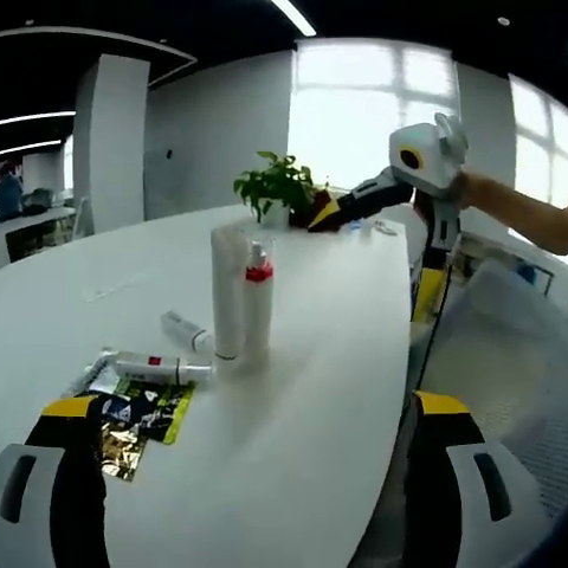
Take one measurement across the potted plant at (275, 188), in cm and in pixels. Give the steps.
Physical size ≈ 31.7 cm
Opposite edges: (252, 170), (307, 214)
Apparent size = √((307 − 252)² + (214 − 170)²) = 70 px
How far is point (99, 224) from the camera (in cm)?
241.7
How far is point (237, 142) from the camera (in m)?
2.548
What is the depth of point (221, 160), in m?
2.704
